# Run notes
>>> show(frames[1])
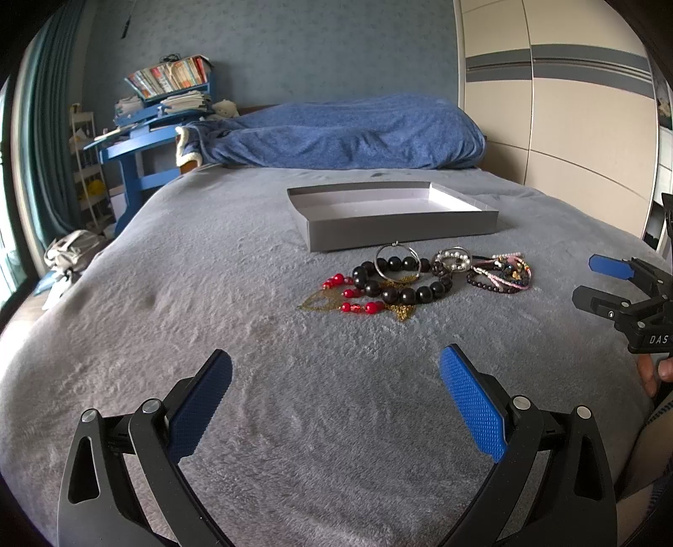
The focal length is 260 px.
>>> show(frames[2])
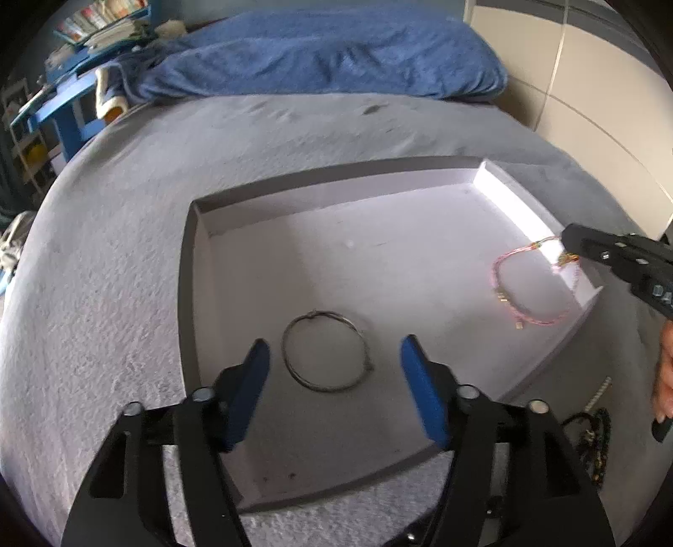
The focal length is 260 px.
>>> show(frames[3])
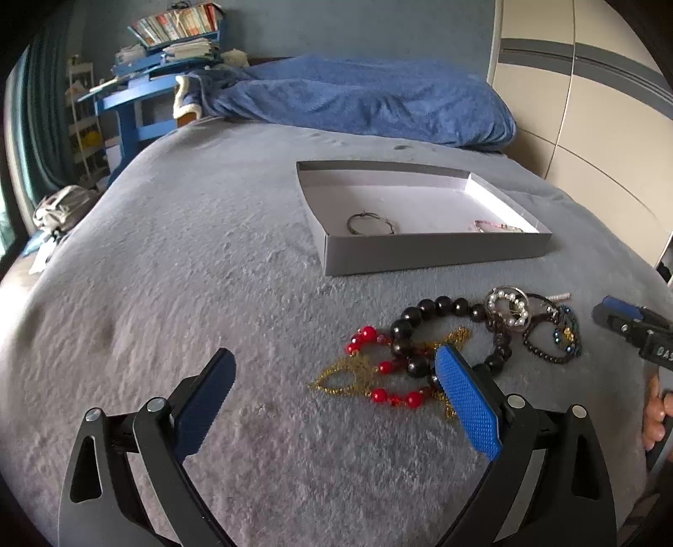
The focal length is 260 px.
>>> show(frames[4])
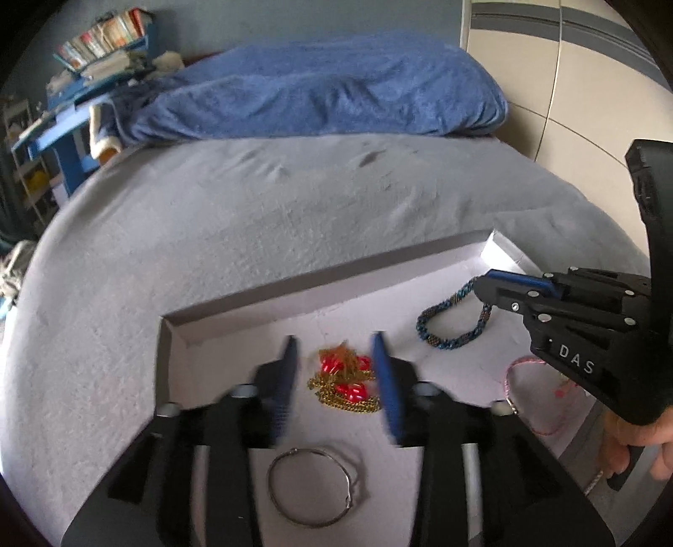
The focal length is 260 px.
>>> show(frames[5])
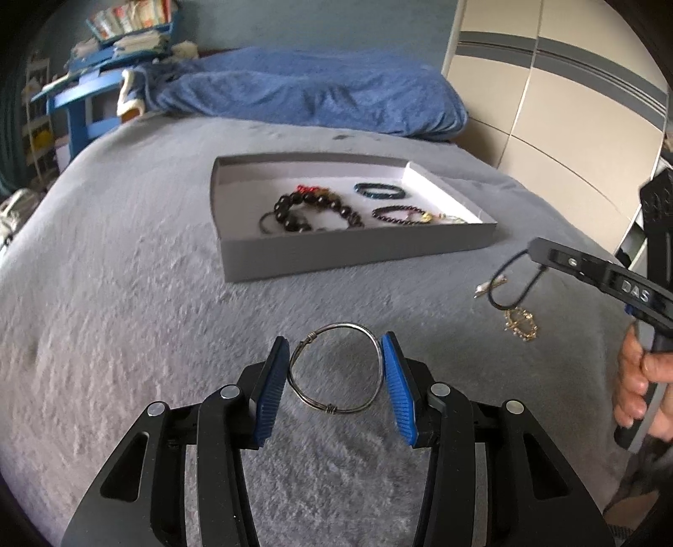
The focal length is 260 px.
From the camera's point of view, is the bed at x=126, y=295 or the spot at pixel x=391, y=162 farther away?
The spot at pixel x=391, y=162.
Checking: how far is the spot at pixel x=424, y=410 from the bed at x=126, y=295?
Roughly 7.6in.
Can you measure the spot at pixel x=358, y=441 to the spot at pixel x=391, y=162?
Roughly 14.6in.
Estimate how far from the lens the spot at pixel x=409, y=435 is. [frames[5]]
Roughly 2.6in.
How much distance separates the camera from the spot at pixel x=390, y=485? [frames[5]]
Roughly 3.5in.
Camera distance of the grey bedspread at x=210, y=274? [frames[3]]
Roughly 7.4in.
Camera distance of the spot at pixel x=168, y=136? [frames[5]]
Roughly 17.7in.
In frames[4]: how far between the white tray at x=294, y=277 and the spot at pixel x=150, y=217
Roughly 11.1in.
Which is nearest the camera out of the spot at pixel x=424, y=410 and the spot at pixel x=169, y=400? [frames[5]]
The spot at pixel x=424, y=410.
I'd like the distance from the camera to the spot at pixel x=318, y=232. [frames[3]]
Roughly 7.6in.
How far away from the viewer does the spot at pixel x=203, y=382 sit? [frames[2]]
Roughly 3.8in.
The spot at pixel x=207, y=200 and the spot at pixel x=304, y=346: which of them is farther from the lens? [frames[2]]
The spot at pixel x=207, y=200.
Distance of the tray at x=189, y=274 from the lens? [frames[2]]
Roughly 5.0in.
